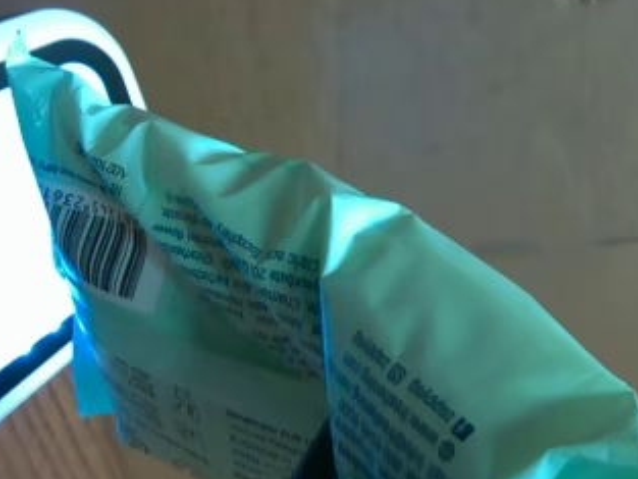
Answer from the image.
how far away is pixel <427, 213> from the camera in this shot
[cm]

26.3 cm

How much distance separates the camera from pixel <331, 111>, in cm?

25.8 cm

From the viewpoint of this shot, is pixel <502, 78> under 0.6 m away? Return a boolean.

true

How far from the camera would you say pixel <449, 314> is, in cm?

6.8 cm

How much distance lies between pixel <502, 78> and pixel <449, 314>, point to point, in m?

0.188 m

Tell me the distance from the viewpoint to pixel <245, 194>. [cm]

8.5 cm

